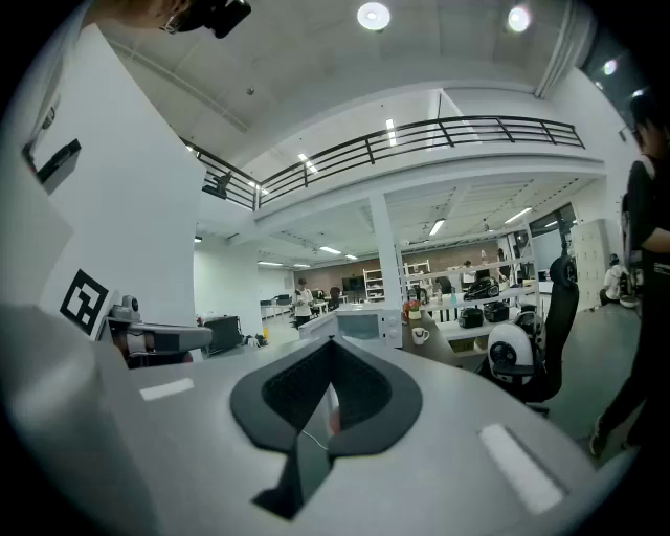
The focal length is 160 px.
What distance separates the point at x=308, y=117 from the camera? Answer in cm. 264.4 centimeters
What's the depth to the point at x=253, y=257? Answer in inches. 166.2 inches
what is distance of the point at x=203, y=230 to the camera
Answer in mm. 2839 millimeters
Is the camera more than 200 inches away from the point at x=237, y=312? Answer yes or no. no
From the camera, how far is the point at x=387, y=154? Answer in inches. 88.0 inches
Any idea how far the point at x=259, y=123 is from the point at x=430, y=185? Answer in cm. 426.8 centimeters
